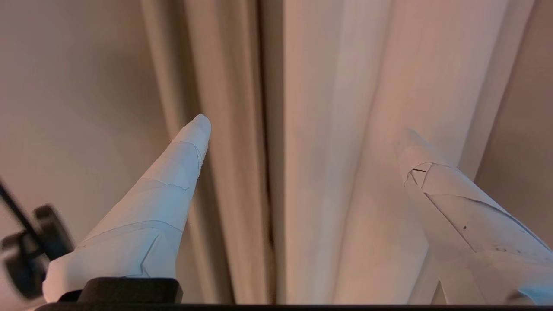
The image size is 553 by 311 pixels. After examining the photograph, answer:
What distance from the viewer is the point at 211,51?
1.035ft

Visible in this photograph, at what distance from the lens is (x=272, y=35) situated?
292mm

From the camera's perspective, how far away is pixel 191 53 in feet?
1.40

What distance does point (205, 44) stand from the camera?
1.035 feet

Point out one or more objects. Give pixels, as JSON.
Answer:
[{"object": "beige curtain folds", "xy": [346, 86]}]

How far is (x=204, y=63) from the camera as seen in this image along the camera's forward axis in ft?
1.08

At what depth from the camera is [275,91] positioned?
1.051 feet
